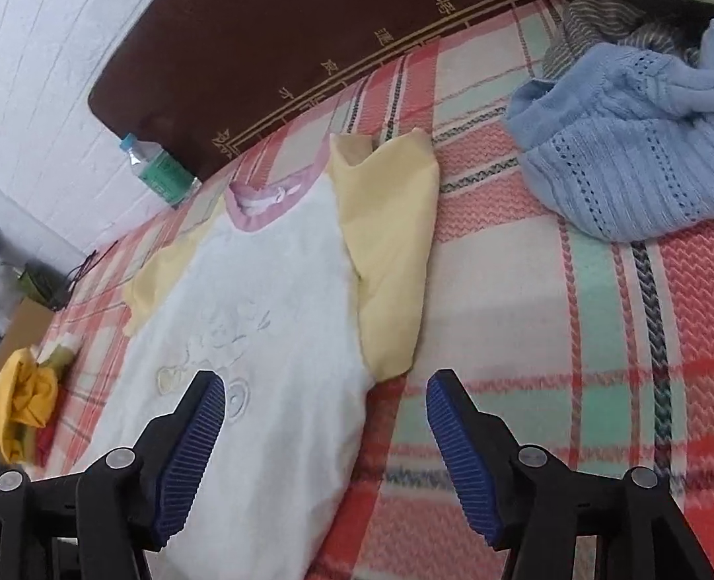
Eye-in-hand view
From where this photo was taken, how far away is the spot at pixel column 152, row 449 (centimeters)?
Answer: 7.6 centimeters.
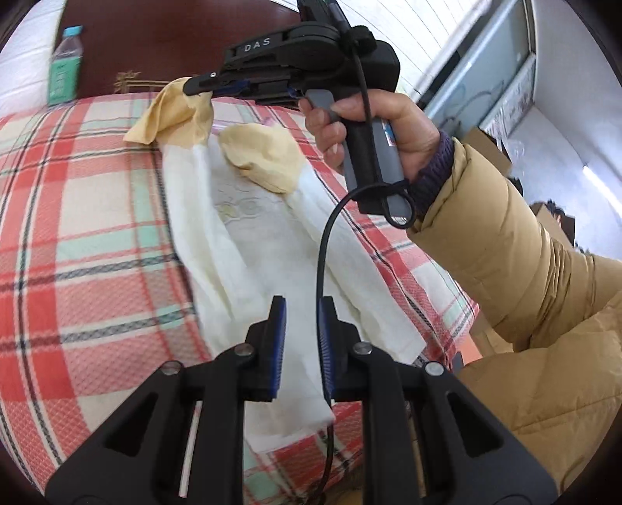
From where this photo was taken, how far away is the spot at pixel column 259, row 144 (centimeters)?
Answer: 30.1 centimeters.
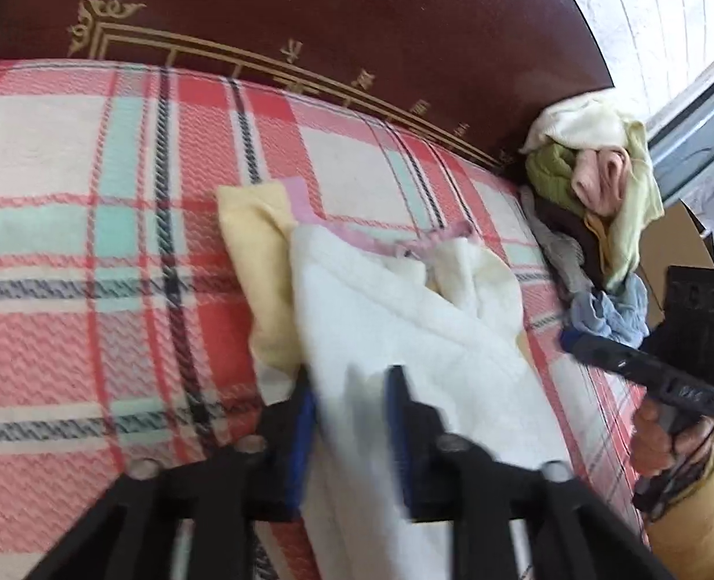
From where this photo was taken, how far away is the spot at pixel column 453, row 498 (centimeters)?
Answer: 6.8 centimeters.
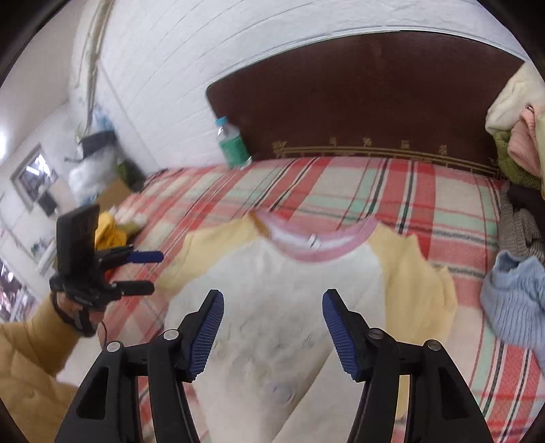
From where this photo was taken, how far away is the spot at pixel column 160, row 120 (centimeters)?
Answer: 63.8 centimeters.
